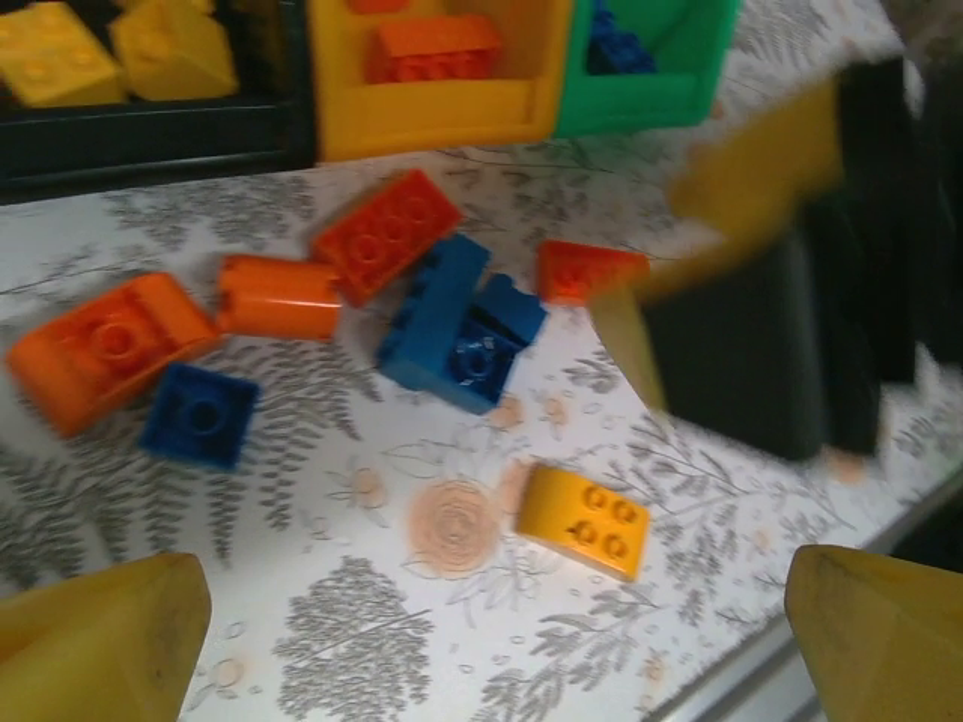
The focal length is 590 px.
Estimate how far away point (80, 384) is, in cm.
19.1
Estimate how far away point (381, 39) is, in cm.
26.6
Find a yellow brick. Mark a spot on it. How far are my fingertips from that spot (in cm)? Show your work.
Where the fingertips would meet: at (497, 576), depth ≈ 9.4 cm
Yellow brick: at (584, 521), depth ≈ 25.4 cm
Forward = object depth − fingertip depth = 25.4 − 9.4 = 16.0 cm
Right of the fingertips ≈ 4.1 cm
Down from the fingertips ≈ 3.5 cm
Total distance = √(forward² + right² + down²) = √(16.0² + 4.1² + 3.5²) = 16.9 cm
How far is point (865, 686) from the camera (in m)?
0.076
